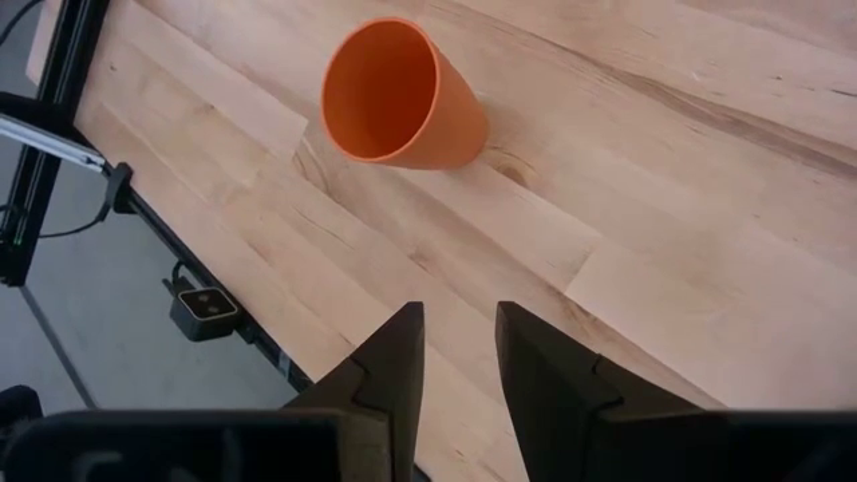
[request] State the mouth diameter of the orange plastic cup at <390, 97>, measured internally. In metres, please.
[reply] About 0.07 m
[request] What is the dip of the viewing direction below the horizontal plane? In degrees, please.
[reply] About 62°
